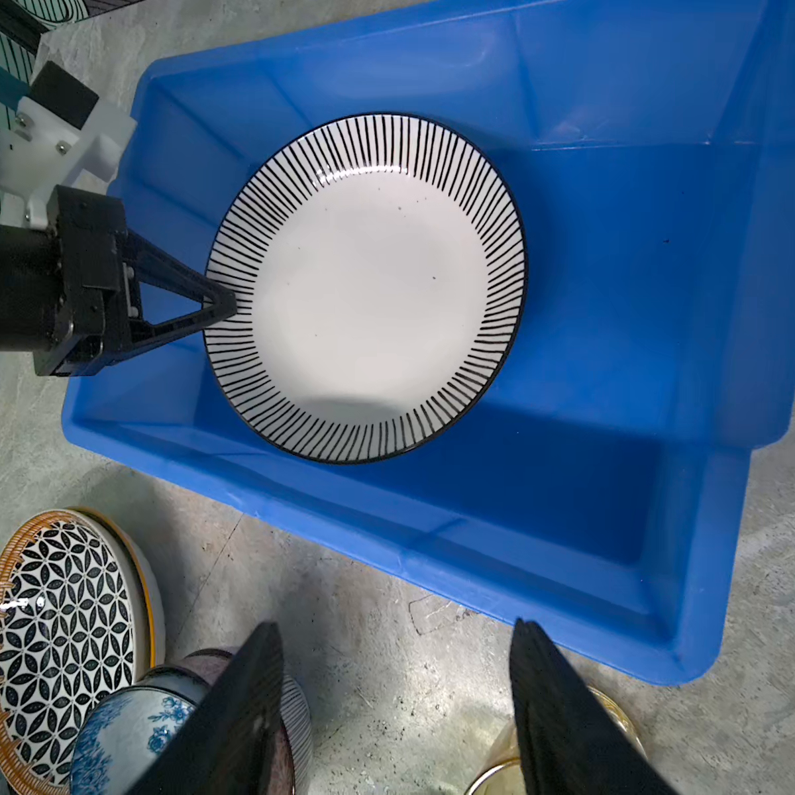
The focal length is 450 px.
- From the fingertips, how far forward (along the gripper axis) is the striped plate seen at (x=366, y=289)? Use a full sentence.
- Along where the gripper points, the separation between its tips and the striped plate seen at (x=366, y=289) is 23.6 centimeters.
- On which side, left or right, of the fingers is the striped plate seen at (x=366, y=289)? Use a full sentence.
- Relative to my fingers, the striped plate seen at (x=366, y=289) is on my left.
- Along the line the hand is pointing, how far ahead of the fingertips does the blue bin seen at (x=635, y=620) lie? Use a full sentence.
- Looking down the gripper's axis, the fingertips are behind the blue bin seen at (x=635, y=620) by 4.5 centimeters.
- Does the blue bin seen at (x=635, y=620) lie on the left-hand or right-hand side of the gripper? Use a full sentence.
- The blue bin seen at (x=635, y=620) is positioned to the gripper's right.
